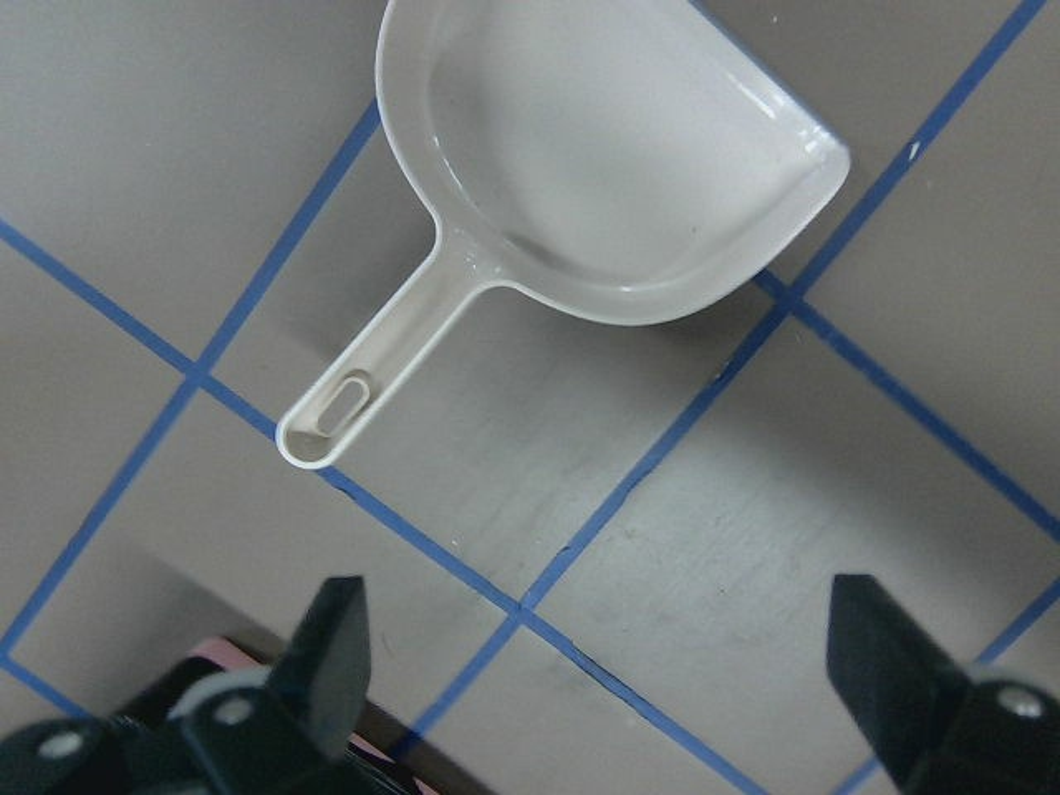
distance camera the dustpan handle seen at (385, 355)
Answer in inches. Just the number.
14.5
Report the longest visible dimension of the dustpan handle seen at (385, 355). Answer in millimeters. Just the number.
135
